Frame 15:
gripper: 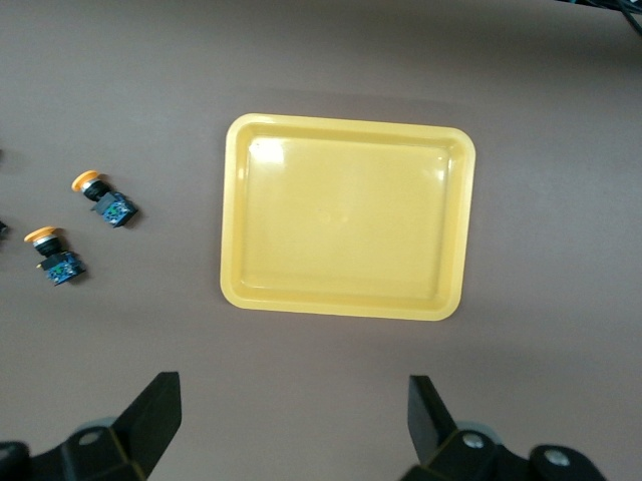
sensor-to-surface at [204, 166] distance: 549 millimeters
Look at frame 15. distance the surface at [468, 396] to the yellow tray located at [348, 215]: 327 millimeters
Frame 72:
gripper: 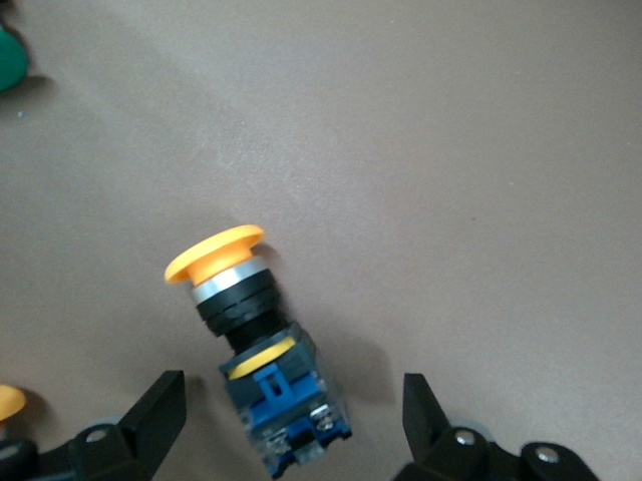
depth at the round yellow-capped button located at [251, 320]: 136 millimeters
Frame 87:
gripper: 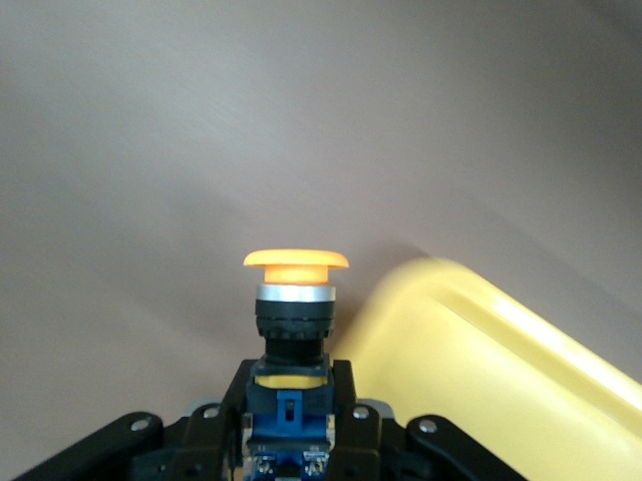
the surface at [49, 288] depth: 236 millimeters
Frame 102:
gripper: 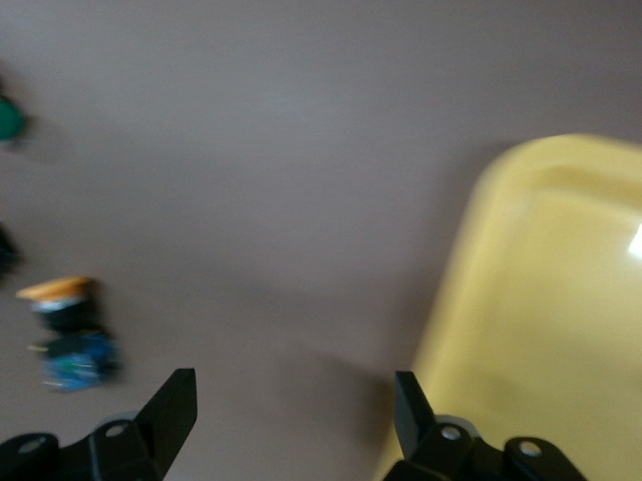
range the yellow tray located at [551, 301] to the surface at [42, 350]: 339 millimeters
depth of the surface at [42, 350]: 275 millimeters
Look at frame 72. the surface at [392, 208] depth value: 166 millimeters
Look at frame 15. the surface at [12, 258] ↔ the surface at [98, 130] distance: 228 millimeters
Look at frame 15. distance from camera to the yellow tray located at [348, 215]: 554 millimeters
